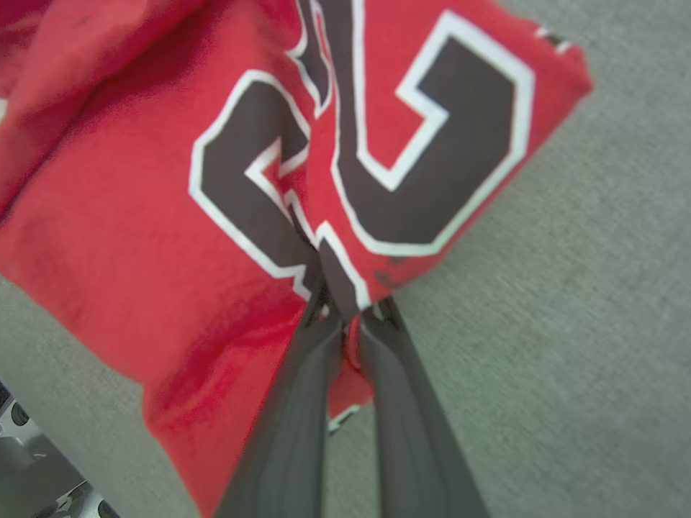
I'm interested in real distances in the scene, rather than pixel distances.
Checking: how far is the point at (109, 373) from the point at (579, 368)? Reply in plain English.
Taking depth into account, the point at (109, 373) and the point at (579, 368) are 175 mm apart.

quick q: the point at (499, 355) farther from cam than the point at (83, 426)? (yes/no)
No

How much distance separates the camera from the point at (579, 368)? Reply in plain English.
The camera depth at the point at (579, 368) is 113 mm.

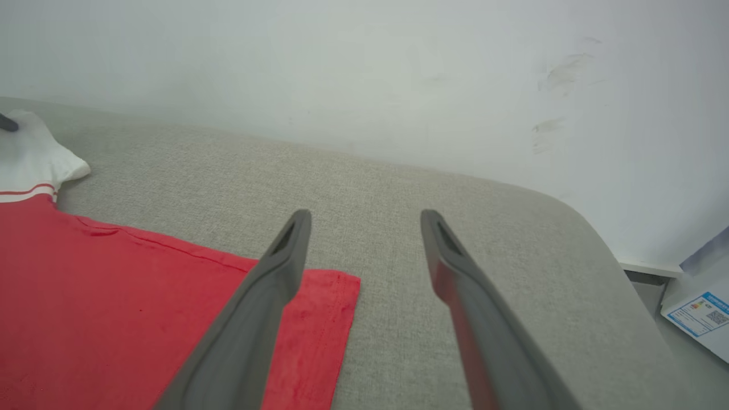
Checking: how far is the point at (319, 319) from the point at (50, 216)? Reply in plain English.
Taking depth into account, the point at (319, 319) and the point at (50, 216) are 255 mm apart.

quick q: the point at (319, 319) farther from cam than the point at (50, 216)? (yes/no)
No

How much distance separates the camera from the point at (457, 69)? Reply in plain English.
The camera depth at the point at (457, 69) is 459 mm.

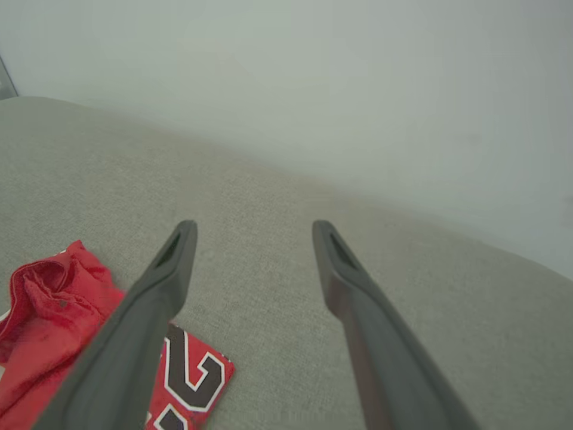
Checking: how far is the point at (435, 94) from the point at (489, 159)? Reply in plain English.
Taking depth into account, the point at (435, 94) and the point at (489, 159) are 148 mm apart.

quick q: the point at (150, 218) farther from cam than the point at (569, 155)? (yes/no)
No

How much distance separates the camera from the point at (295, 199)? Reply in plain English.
The camera depth at the point at (295, 199) is 424 mm.

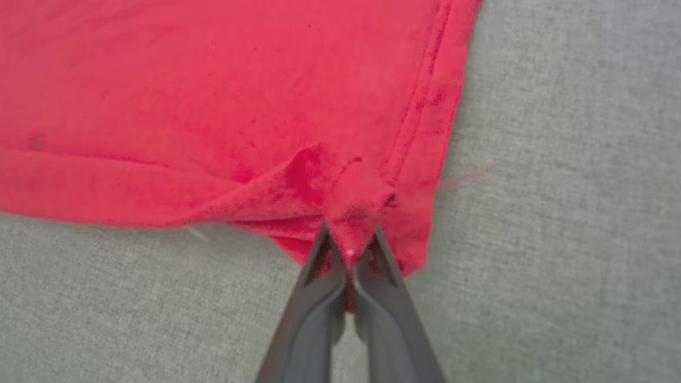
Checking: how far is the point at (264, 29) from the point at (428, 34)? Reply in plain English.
Taking depth into account, the point at (264, 29) and the point at (428, 34) are 77 mm apart.

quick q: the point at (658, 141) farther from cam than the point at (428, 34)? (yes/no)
No

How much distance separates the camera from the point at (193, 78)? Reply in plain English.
The camera depth at the point at (193, 78) is 186 mm.

